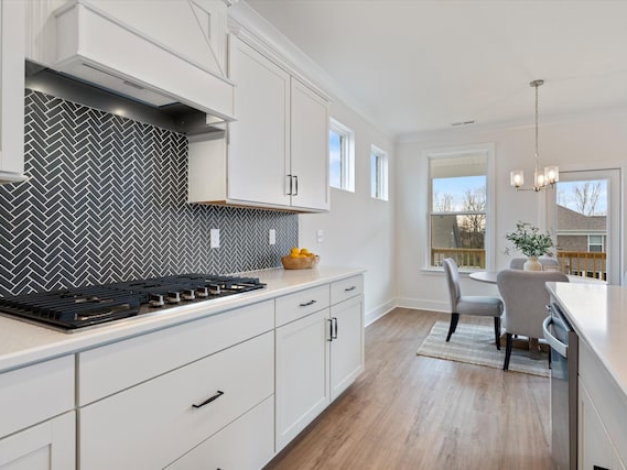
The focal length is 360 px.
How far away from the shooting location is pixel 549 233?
4.75 metres

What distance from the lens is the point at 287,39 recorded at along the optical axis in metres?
2.84

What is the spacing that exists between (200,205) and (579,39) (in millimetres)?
3158

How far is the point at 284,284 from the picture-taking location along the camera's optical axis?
1949 mm

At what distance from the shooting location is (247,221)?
2504mm

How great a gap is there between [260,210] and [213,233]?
51 cm

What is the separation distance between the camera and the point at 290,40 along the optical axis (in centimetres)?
286

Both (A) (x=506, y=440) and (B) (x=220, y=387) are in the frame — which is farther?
(A) (x=506, y=440)

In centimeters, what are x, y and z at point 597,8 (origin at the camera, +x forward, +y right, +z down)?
(245, 193, -154)

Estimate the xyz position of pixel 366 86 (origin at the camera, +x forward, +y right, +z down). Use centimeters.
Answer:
(381, 56, -157)

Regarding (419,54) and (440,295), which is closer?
(419,54)

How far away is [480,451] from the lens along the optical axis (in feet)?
6.60

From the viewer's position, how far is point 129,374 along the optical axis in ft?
3.61

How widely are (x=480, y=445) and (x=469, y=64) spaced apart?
120 inches

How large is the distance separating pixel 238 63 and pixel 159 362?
1.57 metres

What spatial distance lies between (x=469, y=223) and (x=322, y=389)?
4.09 metres

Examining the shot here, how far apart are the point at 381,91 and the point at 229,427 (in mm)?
3597

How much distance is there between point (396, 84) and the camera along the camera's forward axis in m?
3.76

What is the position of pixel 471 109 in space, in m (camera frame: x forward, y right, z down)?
(4.51, 1.96, -1.57)

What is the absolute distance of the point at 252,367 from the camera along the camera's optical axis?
1630 millimetres

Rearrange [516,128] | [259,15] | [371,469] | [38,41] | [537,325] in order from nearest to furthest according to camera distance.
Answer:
1. [38,41]
2. [371,469]
3. [259,15]
4. [537,325]
5. [516,128]

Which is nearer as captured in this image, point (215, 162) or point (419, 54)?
point (215, 162)

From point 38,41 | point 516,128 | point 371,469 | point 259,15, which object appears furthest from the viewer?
point 516,128
